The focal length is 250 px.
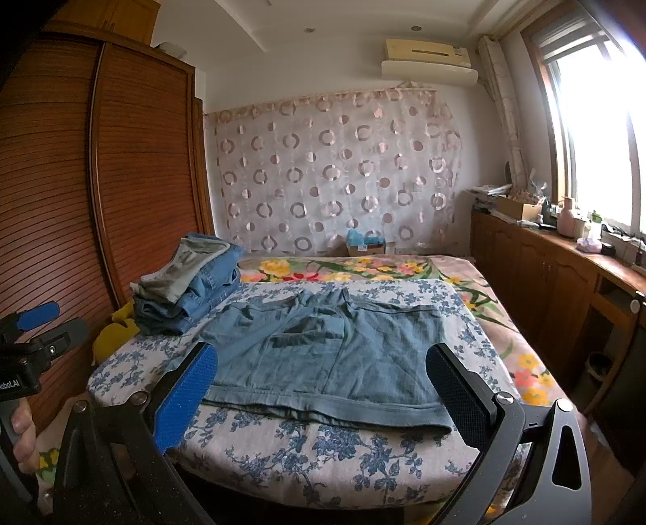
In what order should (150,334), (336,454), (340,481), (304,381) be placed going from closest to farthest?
(340,481), (336,454), (304,381), (150,334)

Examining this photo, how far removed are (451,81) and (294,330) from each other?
2465 millimetres

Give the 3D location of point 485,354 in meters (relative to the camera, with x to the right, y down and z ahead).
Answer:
(0.191, 0.086, 0.237)

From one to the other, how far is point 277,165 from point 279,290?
194.3 centimetres

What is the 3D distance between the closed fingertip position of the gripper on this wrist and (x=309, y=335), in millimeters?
179

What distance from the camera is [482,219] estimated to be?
1.754 meters

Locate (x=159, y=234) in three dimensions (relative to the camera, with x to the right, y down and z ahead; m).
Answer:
(-0.790, -0.224, 1.059)

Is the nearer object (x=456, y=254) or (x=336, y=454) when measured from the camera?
(x=336, y=454)

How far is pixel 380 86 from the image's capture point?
5.559 ft

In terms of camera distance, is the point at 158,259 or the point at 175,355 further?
the point at 158,259

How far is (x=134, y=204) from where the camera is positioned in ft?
2.889

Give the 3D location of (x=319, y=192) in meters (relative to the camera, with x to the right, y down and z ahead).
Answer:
(0.000, -0.762, 2.120)

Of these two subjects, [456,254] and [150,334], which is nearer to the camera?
[150,334]

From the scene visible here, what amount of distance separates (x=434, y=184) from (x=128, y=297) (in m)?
2.268

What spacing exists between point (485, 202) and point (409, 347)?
2.102 metres

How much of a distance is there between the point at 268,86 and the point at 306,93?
396mm

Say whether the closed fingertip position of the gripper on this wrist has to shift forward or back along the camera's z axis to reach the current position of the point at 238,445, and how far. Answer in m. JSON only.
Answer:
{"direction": "forward", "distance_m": 0.036}

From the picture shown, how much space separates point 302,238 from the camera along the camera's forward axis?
7.500 feet

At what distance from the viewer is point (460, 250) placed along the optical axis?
80.26 inches

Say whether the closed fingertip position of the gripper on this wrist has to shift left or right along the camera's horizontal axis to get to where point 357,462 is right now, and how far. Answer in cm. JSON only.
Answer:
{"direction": "right", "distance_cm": 2.7}

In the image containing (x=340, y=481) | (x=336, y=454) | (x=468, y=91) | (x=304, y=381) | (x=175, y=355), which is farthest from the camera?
(x=468, y=91)

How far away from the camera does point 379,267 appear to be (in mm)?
1346

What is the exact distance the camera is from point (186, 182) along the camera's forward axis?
1221 mm

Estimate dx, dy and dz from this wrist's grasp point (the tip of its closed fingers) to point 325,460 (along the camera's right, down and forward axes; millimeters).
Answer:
(3, 98, 23)

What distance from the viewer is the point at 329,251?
2287mm

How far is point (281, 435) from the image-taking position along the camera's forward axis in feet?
0.585

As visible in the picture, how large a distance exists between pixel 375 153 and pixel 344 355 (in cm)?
206.9
